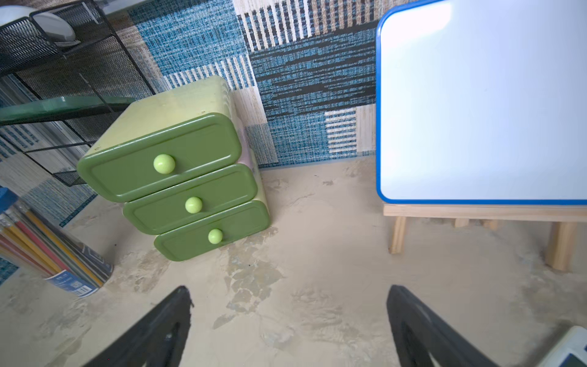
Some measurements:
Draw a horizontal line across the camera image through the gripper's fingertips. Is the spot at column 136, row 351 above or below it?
In the camera image, the spot at column 136, row 351 is below the gripper's fingertips.
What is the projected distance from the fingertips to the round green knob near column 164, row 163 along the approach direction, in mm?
Close to 183 mm.
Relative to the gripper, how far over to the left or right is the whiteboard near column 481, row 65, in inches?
Probably 7.7 in right.
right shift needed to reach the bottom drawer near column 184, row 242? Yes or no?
no
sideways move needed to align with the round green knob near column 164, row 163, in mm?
Something like 164 mm left.
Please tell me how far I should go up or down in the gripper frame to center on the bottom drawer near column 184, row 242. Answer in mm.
It's 169 mm down.
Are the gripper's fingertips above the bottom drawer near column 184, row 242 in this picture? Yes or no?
No.
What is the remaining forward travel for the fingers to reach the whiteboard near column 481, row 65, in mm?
178 mm forward.
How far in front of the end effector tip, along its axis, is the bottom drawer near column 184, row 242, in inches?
About 8.7 in.
